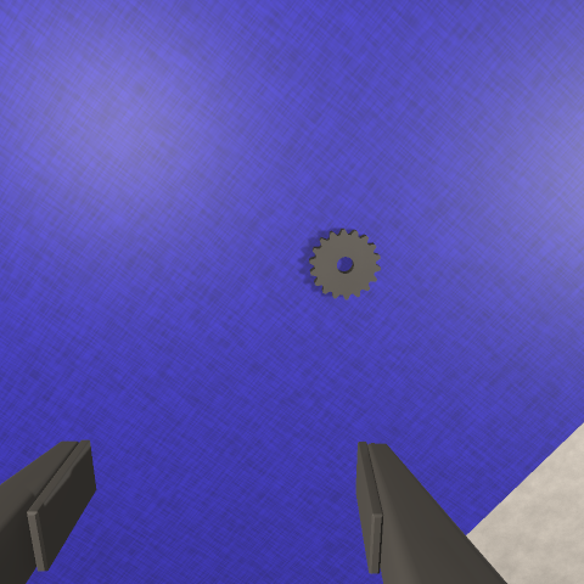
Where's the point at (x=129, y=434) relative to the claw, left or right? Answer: left
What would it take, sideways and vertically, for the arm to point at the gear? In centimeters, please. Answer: right 4.8 cm, up 0.5 cm
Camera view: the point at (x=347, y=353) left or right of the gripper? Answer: right
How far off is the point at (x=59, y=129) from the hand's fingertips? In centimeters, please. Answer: 31.5 cm
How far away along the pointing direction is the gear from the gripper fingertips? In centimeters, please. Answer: 25.3 cm
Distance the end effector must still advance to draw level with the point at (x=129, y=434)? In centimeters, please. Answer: 25.3 cm
